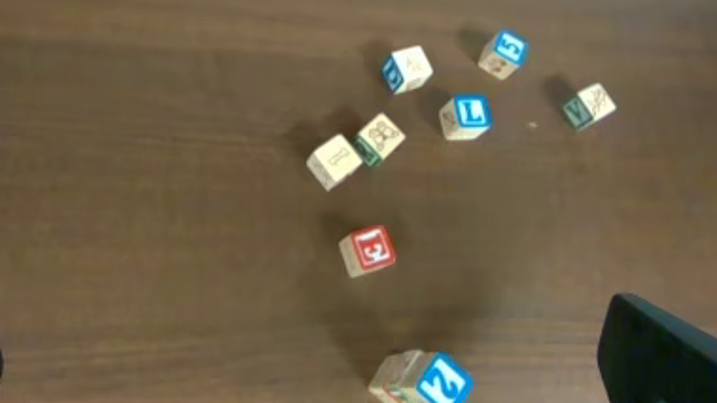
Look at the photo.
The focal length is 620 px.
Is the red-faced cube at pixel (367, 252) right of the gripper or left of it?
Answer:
right
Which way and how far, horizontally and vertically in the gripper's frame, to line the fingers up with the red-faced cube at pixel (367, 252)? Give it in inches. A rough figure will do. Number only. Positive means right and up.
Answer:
2, -9
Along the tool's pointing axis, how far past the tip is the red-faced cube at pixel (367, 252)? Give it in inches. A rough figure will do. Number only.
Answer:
12
